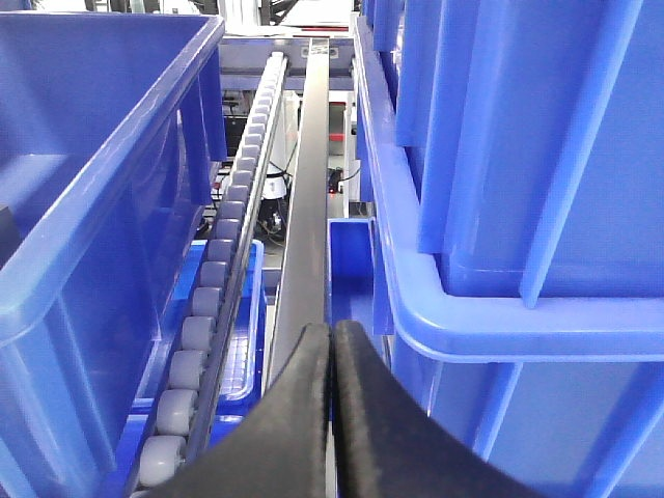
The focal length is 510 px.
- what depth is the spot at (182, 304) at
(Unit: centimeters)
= 44.6
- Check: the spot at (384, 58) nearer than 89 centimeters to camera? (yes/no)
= yes
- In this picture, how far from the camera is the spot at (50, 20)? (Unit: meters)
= 0.555
